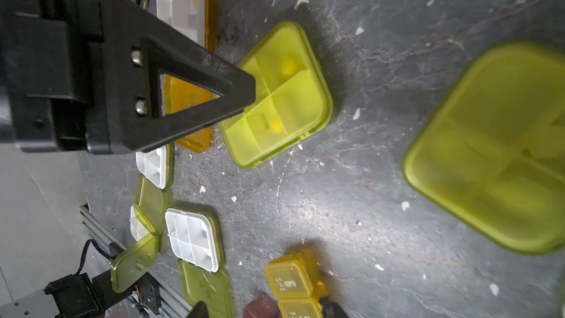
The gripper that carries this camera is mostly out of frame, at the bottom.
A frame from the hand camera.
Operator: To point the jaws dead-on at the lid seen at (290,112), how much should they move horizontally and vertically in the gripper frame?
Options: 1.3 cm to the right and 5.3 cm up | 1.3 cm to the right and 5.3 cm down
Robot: 1.3 cm to the right and 5.3 cm up
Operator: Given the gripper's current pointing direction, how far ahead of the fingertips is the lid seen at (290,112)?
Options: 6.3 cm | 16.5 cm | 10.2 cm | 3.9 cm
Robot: 10.2 cm
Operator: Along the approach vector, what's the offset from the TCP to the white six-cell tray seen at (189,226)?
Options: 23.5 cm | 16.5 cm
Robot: 16.5 cm
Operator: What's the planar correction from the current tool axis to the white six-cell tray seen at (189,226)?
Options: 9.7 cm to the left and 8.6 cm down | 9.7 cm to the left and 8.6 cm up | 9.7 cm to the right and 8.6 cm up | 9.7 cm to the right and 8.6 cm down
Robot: 9.7 cm to the left and 8.6 cm down
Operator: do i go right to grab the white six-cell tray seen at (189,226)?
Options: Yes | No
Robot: No
